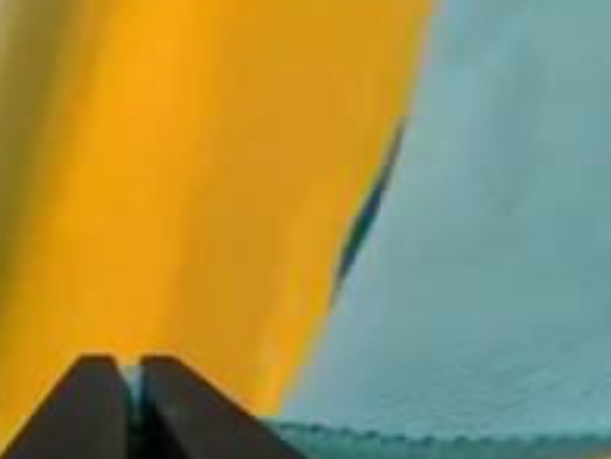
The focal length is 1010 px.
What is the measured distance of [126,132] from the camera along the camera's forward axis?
485 mm

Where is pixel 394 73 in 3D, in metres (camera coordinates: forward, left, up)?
(0.431, -0.033, 0.063)

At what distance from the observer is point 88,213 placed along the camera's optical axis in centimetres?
48.2

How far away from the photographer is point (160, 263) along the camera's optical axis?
1.513ft

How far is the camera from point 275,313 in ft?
1.427

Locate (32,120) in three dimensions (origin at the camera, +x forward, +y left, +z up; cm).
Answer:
(48.1, 13.3, 5.4)

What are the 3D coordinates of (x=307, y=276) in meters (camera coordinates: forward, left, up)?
(0.432, 0.002, -0.019)

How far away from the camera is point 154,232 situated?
46.7 cm

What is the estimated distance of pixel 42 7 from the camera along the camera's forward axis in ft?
1.566

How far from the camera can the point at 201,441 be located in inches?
3.25

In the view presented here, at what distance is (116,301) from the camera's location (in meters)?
0.465

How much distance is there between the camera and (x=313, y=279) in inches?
16.95
